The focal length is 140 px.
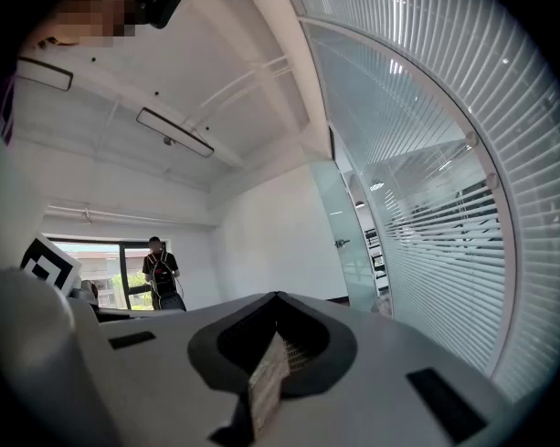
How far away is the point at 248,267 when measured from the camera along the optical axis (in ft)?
8.856

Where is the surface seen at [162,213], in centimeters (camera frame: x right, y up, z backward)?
(-218.7, 19.5, -209.5)

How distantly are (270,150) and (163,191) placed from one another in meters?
2.366

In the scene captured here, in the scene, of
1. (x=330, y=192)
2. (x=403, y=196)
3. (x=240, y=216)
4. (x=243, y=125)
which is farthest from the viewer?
(x=240, y=216)

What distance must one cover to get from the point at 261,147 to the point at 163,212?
7.975ft

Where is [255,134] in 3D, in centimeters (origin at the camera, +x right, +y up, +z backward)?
(-49.2, 179.2, -246.6)

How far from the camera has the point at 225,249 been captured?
293.1 cm

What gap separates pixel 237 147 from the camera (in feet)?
8.557

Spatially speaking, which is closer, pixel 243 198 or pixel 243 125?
pixel 243 125

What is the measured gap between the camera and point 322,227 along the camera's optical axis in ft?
7.320

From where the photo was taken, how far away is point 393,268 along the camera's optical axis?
1004mm

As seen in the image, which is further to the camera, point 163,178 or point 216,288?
point 216,288

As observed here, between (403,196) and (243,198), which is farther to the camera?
(243,198)

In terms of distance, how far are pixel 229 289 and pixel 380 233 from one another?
304.0 cm

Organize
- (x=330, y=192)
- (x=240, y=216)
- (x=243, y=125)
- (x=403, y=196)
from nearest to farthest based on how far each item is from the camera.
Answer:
1. (x=403, y=196)
2. (x=330, y=192)
3. (x=243, y=125)
4. (x=240, y=216)

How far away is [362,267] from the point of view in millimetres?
1552

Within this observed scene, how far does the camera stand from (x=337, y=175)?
6.707ft

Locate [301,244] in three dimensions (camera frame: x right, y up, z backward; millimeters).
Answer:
(362, -371, -2344)

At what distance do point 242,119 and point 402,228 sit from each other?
2.698 metres

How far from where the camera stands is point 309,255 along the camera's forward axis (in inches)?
89.91

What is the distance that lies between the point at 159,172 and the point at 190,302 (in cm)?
267.4

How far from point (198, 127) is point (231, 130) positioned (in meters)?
0.658

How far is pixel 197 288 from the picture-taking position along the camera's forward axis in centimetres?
247.7
